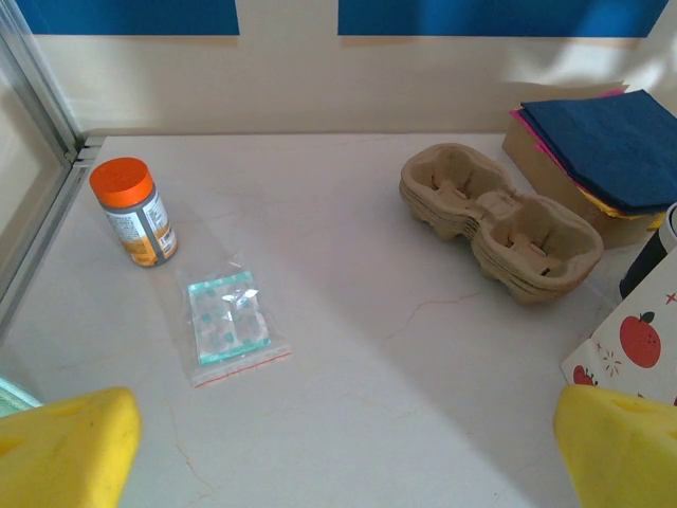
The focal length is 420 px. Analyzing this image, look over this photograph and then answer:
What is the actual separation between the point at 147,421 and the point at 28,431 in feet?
1.034

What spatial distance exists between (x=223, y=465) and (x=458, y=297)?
271 mm

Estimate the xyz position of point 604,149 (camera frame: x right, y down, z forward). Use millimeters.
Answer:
(317, -124, 492)

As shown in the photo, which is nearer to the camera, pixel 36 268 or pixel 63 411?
pixel 63 411

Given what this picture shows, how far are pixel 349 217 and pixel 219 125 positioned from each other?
0.881 ft

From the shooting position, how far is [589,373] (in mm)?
347

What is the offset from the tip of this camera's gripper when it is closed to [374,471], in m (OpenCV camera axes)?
(0.027, 0.139, 0.235)

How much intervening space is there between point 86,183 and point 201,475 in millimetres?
401

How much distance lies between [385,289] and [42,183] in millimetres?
495

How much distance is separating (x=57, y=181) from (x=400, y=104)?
1.625 ft

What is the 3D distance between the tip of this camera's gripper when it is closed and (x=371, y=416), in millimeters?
284

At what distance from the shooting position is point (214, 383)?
37.0cm

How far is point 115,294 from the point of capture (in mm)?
425

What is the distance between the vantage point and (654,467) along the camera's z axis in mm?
66

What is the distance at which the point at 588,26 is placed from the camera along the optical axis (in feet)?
1.769

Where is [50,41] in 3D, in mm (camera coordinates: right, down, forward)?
(-362, -265, 516)

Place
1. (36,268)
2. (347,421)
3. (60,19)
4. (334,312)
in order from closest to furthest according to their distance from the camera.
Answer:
(347,421), (334,312), (36,268), (60,19)

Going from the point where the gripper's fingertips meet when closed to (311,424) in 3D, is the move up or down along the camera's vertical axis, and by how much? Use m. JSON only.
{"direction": "down", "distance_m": 0.110}

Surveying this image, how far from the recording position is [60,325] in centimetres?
40.2

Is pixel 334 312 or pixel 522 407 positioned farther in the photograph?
pixel 334 312

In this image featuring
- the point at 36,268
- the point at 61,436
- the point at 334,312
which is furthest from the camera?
the point at 36,268

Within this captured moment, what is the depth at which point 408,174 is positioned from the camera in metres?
0.454

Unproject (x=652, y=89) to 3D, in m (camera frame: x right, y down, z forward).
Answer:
(0.467, -0.244, 0.615)

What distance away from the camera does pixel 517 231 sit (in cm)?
44.3

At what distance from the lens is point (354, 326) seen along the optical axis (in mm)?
411

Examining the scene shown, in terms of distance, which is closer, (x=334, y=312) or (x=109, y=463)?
(x=109, y=463)

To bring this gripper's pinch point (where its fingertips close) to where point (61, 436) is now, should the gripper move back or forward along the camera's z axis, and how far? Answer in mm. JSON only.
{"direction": "back", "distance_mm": 23}
